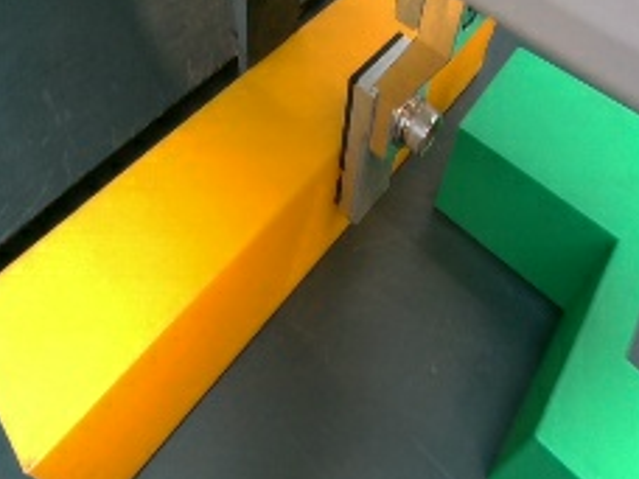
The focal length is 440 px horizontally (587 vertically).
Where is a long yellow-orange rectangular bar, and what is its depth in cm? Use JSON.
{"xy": [93, 345], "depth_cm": 9.3}
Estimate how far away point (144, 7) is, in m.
0.168
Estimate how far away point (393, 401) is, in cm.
12.9
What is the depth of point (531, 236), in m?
0.138
